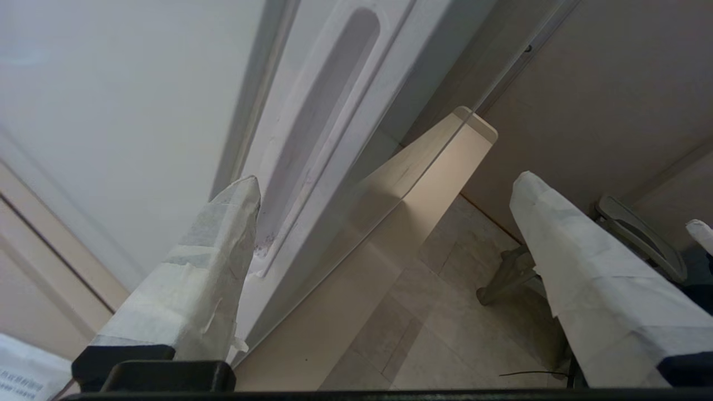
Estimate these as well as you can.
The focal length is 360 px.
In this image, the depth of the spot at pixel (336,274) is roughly 0.44 meters.
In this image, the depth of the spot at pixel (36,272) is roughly 0.29 meters.
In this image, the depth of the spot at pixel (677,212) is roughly 1.42 meters.
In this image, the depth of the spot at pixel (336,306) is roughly 0.40 meters.
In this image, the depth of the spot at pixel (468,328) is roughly 1.50 meters.
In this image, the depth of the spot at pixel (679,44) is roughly 1.22 meters.
